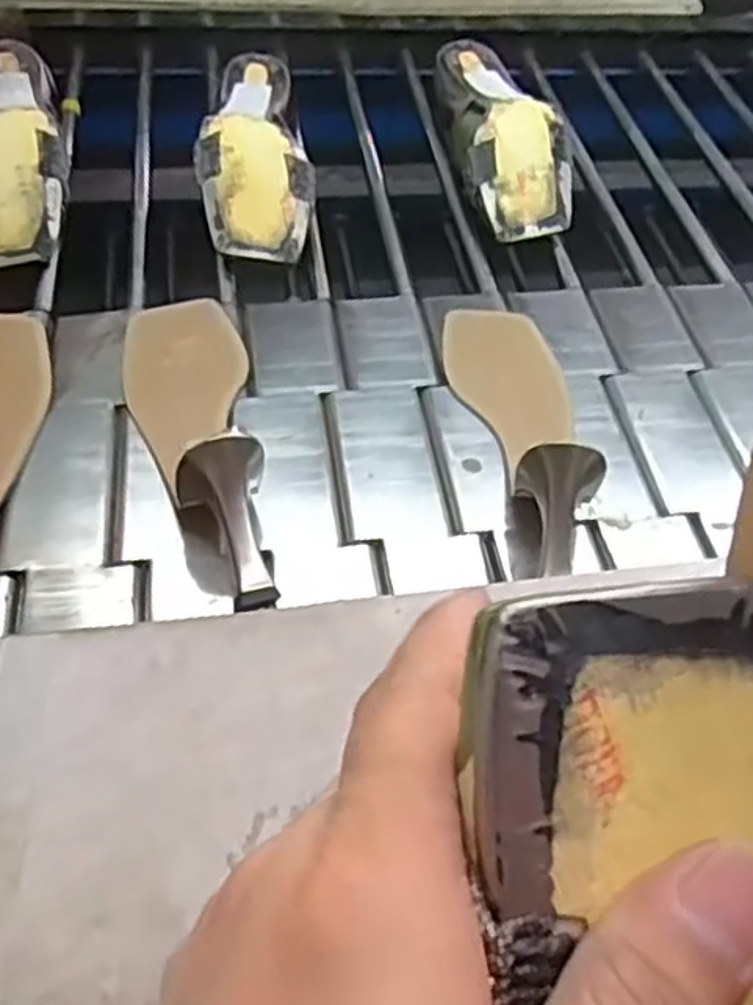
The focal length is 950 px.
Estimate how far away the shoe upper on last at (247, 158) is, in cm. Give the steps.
Endpoints: (236, 55), (288, 264)
True span ≈ 16.7 cm
Span in the image = √((288 - 236)² + (264 - 55)²) = 215 px
Depth = focal length × true span / span in the image = 950 × 16.7 / 215 = 73.8 cm
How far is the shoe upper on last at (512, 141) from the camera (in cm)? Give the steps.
Endpoints: (473, 40), (533, 238)
True span ≈ 17.3 cm
Span in the image = √((533 - 473)² + (238 - 40)²) = 207 px
Depth = focal length × true span / span in the image = 950 × 17.3 / 207 = 79.4 cm
